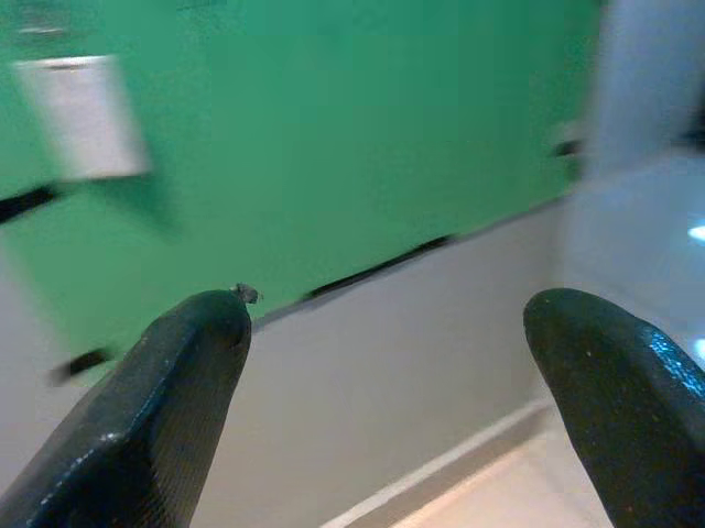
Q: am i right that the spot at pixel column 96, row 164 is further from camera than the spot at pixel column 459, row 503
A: No
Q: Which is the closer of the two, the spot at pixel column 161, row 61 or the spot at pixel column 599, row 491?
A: The spot at pixel column 599, row 491
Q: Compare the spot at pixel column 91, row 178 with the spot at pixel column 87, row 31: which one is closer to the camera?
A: The spot at pixel column 87, row 31
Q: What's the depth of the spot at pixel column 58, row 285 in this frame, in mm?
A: 347 mm
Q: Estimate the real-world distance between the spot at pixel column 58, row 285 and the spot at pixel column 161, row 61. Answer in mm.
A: 188 mm
